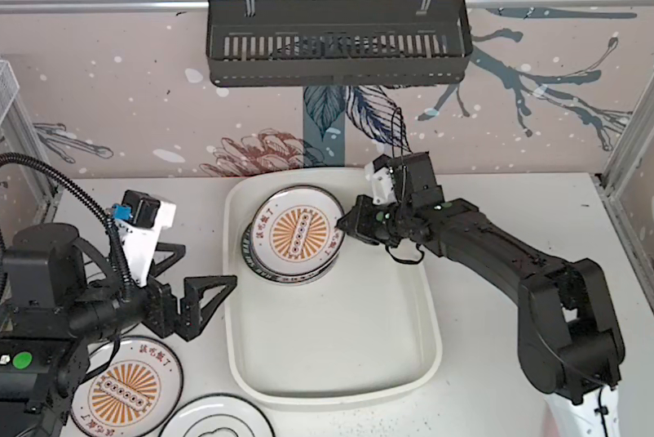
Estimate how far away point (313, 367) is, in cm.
95.4
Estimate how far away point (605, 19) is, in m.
1.005
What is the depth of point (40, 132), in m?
1.178
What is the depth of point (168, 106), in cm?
113.7
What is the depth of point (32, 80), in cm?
107.4
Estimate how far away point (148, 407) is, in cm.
92.3
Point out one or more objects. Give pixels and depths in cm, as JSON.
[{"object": "black hanging wire basket", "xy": [426, 38], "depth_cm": 96.1}]
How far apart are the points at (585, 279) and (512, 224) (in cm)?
56.6
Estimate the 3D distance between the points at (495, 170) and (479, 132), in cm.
10.8
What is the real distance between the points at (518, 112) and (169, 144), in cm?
69.5
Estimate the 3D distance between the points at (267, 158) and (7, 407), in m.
0.835
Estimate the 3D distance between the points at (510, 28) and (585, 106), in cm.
24.6
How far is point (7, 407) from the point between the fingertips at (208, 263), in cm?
27.9
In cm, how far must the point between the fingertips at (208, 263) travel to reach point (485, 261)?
33.2
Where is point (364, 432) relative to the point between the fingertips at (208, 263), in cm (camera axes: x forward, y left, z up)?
19.7, -20.7, -26.6
